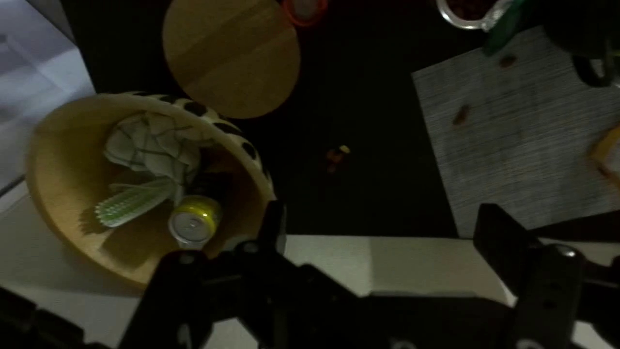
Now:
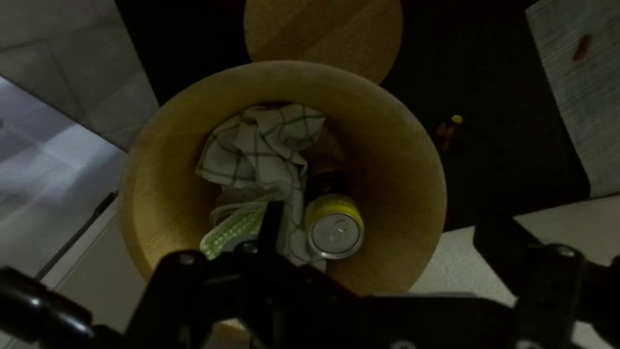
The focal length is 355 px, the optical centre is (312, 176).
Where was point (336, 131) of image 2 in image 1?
hidden
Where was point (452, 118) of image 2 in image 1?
[340, 147]
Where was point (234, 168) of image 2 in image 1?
[131, 156]
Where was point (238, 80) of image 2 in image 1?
[111, 103]
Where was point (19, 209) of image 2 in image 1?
[5, 123]
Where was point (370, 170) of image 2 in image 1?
[250, 178]
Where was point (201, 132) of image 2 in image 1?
[104, 124]
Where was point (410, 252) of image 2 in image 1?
hidden
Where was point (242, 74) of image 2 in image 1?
[113, 101]
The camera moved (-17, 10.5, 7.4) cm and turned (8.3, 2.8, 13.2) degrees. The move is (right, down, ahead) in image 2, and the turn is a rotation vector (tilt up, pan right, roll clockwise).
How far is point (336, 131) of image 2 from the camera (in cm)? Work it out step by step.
Match in image 1: hidden, so can't triangulate
Estimated depth ≈ 43.6 cm
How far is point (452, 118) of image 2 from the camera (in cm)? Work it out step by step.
Match in image 1: (340, 147)
Lens distortion: small
Corrected for the turn = (340, 147) rotated by (-8.3, -2.8, -13.2) degrees = (321, 194)
Parallax in x = 321 - 452 = -131 px
Pixels from centre = 321 - 312 = 9 px
Depth = (focal length * move right - pixels from centre * move ahead) / parallax = (355 * (-17) - 9 * 7.4) / (-131) = (-6035 - 66.6) / (-131) = -6101.6 / (-131) = 46.6 cm
